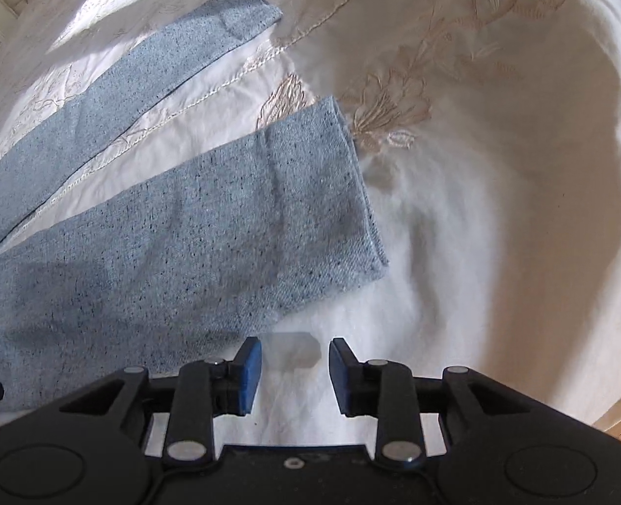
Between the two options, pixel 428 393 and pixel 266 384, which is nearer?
pixel 428 393

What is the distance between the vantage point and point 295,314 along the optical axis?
0.608ft

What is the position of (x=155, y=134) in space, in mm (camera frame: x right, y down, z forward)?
(-136, -105, 291)

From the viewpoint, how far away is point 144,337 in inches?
8.25

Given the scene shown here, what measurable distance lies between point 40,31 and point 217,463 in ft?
4.648

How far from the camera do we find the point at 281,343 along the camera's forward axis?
7.31 inches

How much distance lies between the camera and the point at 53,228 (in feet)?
0.920

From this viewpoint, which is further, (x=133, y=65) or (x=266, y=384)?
(x=133, y=65)

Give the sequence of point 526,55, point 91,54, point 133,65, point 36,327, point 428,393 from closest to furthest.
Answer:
point 428,393, point 526,55, point 36,327, point 133,65, point 91,54

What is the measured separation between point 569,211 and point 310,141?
0.148 metres

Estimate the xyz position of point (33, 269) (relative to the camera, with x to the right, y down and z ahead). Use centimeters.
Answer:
(-26.3, 1.5, 27.5)

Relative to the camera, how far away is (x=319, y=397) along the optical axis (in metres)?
0.174

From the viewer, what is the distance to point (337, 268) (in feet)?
0.588

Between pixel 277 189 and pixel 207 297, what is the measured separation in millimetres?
74

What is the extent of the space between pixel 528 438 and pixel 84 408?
0.312 feet

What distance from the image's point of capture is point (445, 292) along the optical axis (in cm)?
16.5

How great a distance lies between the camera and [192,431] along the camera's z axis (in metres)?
0.061

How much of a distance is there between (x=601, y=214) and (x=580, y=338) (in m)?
0.054

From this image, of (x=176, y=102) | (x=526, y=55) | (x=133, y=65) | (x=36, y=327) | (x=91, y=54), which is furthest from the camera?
(x=91, y=54)

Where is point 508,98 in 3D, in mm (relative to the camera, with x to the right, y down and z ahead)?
(100, -78, 153)

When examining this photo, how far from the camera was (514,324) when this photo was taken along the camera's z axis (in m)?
0.150

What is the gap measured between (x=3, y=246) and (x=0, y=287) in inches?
2.63

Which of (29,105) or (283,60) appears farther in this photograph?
(29,105)
